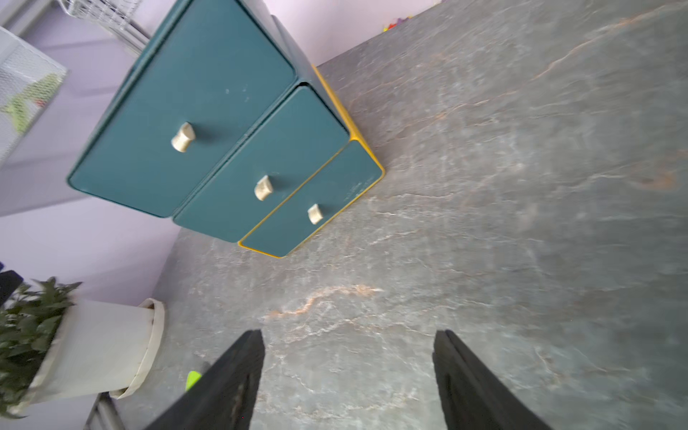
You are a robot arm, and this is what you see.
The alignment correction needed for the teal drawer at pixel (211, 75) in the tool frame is 0.093 meters left and 0.091 meters up.
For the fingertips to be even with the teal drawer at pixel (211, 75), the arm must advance 0.122 meters.
